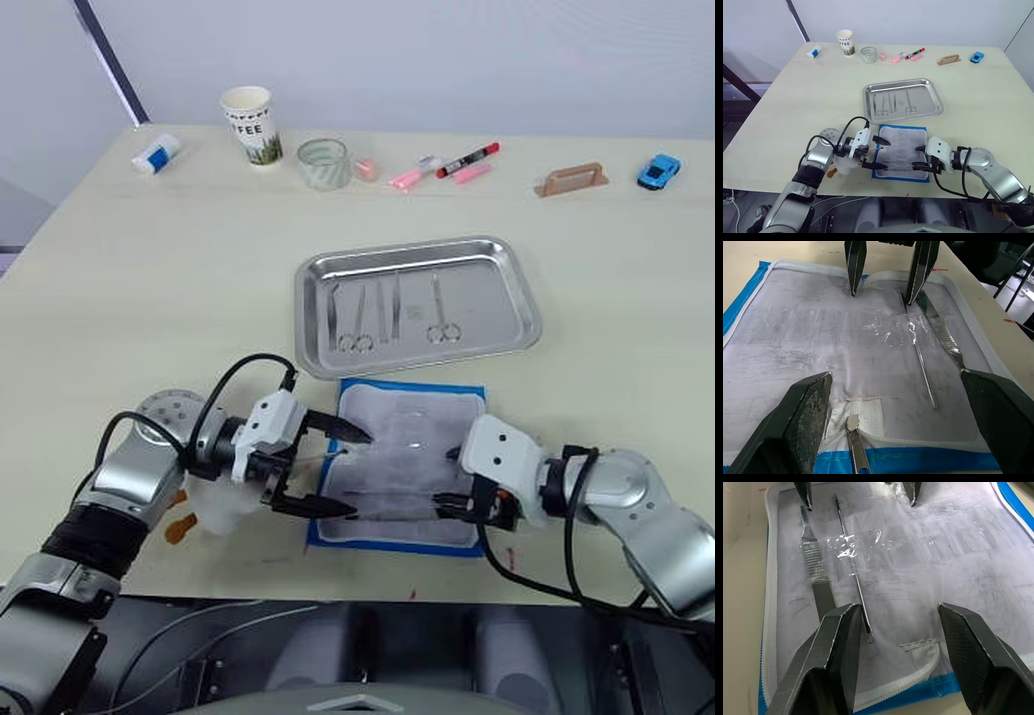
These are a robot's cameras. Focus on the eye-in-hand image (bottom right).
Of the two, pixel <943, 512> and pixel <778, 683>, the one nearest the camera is pixel <778, 683>.
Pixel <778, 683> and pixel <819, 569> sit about 0.07 meters from each other.
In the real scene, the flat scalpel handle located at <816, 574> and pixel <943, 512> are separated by 0.10 meters, point to point.
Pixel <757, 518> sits 0.15 meters from the camera.
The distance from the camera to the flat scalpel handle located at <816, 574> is 0.12 meters.
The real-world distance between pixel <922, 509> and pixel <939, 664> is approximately 0.11 meters.
